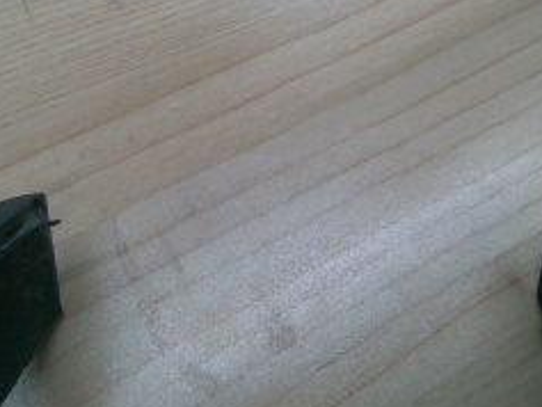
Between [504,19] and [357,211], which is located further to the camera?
[504,19]

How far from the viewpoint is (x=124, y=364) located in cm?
9.1

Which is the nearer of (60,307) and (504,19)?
(60,307)

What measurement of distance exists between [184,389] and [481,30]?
0.360ft

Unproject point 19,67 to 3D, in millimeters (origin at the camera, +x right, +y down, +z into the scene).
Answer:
(-62, -33, 117)

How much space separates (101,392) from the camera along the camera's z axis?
0.089m

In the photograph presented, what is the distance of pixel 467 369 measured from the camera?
0.304 ft

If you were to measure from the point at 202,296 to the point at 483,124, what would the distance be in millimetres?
74

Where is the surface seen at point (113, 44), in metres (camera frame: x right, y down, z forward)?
(-0.040, -0.040, 0.121)

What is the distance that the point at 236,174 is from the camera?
0.352 ft

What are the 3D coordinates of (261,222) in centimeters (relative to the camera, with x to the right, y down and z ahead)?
(-0.2, 0.4, 10.3)

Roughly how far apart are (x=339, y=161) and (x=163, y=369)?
0.056m

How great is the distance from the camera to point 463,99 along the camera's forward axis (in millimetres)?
117

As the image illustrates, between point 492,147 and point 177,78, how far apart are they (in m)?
0.074

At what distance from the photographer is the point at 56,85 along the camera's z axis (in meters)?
0.115

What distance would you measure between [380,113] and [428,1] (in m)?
0.039

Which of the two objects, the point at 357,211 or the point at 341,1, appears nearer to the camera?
the point at 357,211

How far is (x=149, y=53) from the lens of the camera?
0.394ft

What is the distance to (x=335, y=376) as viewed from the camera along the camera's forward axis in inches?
3.59

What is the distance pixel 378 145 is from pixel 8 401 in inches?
3.50

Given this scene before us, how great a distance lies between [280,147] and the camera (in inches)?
4.34
